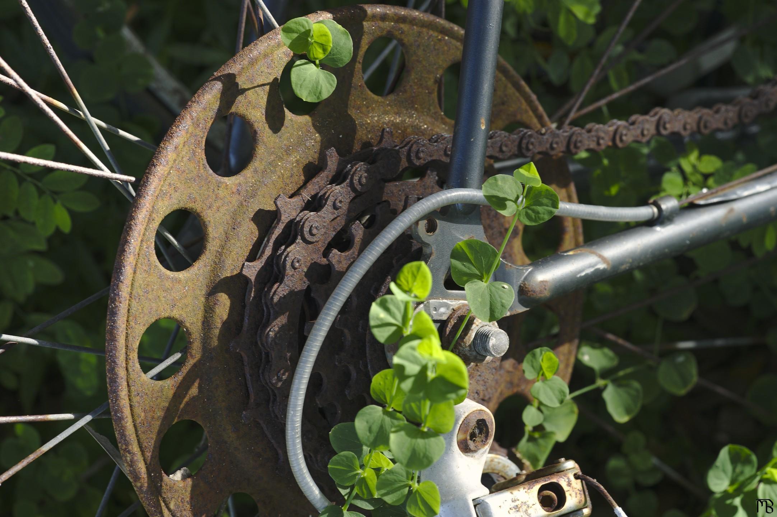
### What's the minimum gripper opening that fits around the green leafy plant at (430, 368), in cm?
That'd be about 6.4cm.

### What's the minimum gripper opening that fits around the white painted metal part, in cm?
That'd be about 2.1cm.

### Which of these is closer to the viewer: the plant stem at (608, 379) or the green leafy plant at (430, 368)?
The green leafy plant is nearer the lens.

